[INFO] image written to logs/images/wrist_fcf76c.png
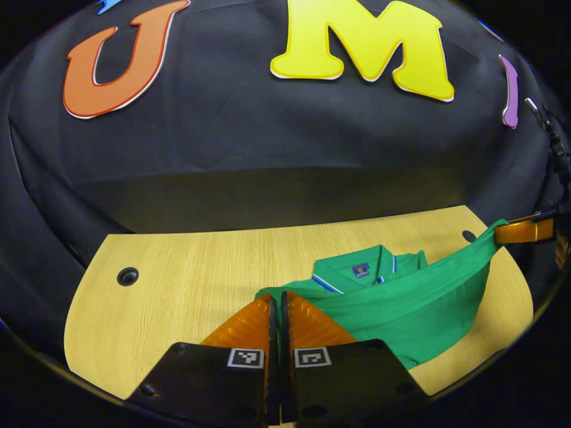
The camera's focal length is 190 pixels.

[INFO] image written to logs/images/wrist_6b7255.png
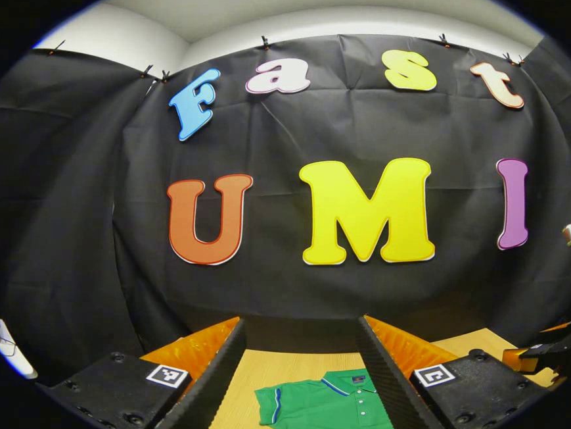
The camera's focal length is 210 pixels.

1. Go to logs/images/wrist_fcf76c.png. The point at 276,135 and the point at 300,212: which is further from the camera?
point at 300,212
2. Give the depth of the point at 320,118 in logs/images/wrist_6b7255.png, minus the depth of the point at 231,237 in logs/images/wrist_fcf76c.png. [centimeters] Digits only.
10.5
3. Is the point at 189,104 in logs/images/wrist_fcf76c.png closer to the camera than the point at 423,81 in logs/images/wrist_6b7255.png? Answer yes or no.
yes
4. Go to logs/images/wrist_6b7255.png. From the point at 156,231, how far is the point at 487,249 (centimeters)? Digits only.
94.9
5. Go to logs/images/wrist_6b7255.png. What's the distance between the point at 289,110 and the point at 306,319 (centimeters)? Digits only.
62.7
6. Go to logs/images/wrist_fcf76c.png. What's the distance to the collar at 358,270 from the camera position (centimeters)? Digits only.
30.9
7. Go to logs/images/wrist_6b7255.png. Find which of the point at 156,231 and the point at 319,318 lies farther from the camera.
point at 156,231
